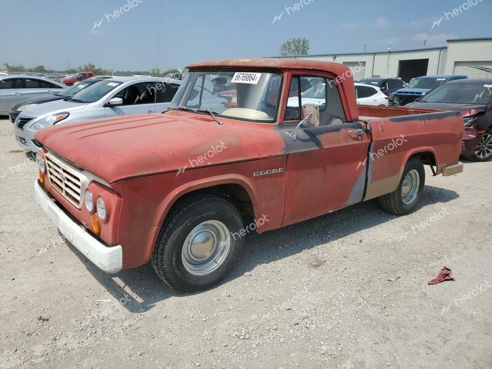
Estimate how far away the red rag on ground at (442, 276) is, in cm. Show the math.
Opposite edges: (427, 283), (453, 277)
Actual span: about 26.4 cm
Apparent span = sqrt((453 - 427)^2 + (283 - 277)^2) = 27 px
Focal length: about 370 px
Distance = focal length * actual span / apparent span = 370 * 26.4 / 27 = 361.8 cm
